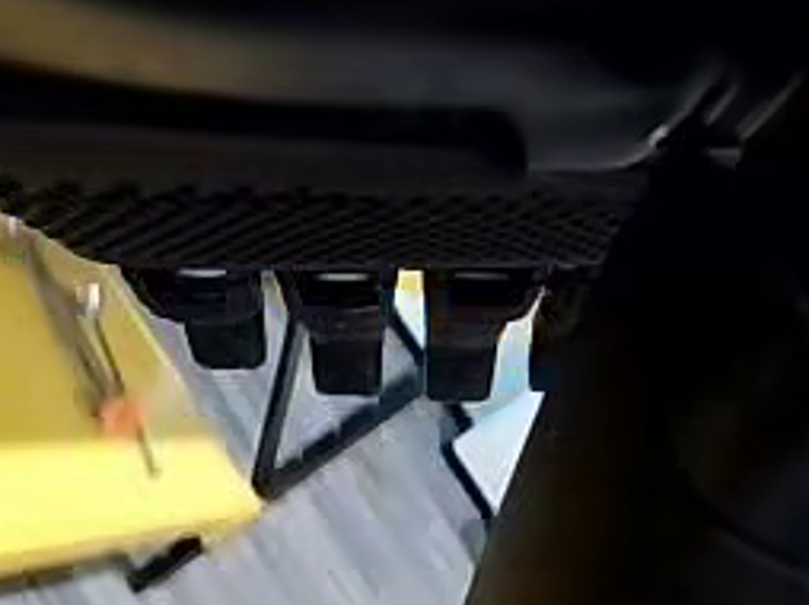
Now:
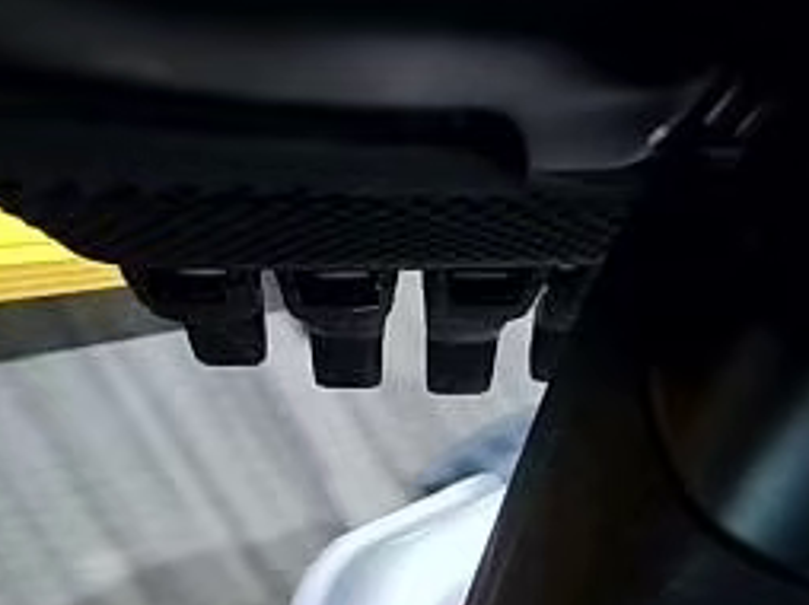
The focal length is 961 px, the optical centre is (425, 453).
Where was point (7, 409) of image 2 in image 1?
out of view
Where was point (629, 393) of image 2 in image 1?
on the gripper
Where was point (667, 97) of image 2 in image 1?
on the gripper
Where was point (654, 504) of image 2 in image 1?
on the gripper
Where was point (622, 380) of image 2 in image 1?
on the gripper
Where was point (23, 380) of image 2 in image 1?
out of view
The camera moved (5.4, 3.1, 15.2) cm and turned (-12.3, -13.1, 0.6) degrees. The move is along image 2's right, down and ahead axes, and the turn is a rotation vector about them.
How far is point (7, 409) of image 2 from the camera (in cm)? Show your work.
Match in image 1: out of view, so can't triangulate
Estimated depth: about 69.3 cm
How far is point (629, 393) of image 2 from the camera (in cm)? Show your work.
Match in image 1: it moves with the camera, so can't triangulate
Estimated depth: about 7.2 cm
